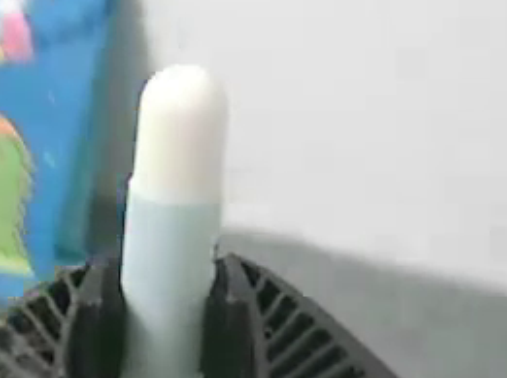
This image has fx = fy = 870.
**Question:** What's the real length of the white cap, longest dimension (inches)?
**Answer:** Probably 0.8 in.

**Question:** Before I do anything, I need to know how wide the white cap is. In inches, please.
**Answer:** Best guess: 0.5 in.

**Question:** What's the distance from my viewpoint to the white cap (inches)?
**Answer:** Somewhere near 4.6 in.

